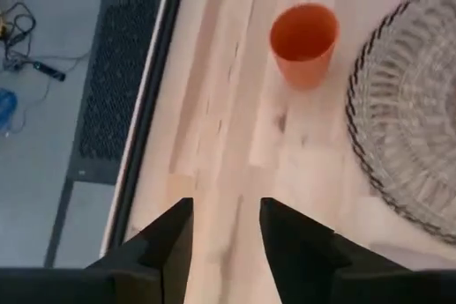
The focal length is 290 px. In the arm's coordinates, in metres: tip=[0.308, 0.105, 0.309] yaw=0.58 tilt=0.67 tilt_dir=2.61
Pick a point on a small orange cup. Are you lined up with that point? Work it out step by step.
Small orange cup: at (303, 33)
Spot straight below the gripper: (286, 225)
Gap right in the image ≈ 0.044 m
Gap up in the image ≈ 0.248 m
Image right, in the arm's axes = (cos(yaw), sin(yaw)) = (cos(0.58), sin(0.58)) = (0.836, 0.548)
Image up, in the arm's axes = (-sin(yaw), cos(yaw)) = (-0.548, 0.836)
Move = gap right × image right + gap up × image up = 0.044 × (0.836, 0.548) + 0.248 × (-0.548, 0.836) = (-0.099, 0.231) m
Goal = tip + move = (0.308, 0.105) + (-0.099, 0.231) = (0.209, 0.336) m
Length of the move = √((-0.099)² + 0.231²) = 0.251 m
Lined up (within 0.02 m)? 0.251 ≥ 0.02, so no
